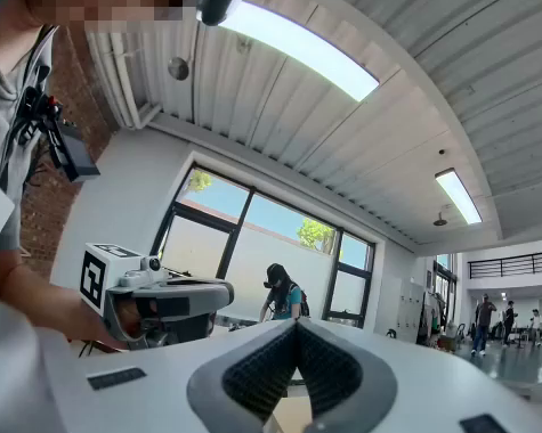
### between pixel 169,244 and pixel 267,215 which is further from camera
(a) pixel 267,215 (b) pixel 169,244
a

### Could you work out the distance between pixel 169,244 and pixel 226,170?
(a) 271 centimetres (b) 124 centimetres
b

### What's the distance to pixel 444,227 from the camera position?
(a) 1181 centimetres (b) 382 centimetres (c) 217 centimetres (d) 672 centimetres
c

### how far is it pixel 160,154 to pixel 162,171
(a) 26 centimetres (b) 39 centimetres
a

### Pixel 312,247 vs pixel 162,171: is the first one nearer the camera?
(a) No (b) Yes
a

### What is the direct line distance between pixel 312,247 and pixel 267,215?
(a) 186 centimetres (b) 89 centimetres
b

